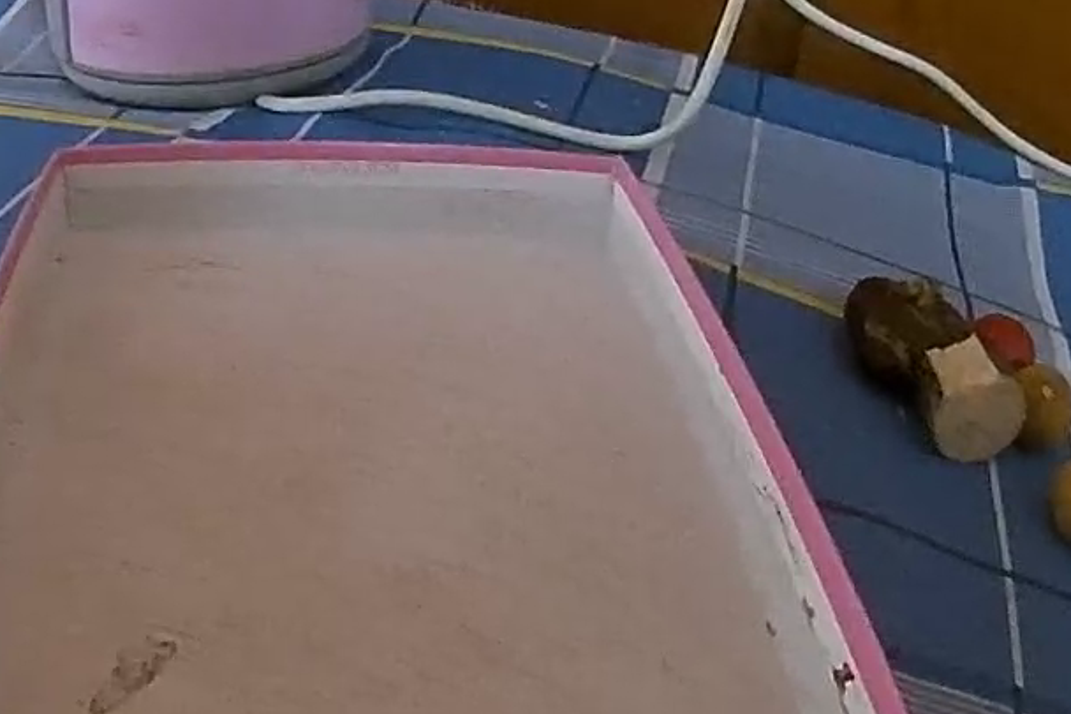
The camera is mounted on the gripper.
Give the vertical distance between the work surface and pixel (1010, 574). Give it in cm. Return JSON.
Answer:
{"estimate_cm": 0.0}
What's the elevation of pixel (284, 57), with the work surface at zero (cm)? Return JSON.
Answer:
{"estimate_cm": 2.4}
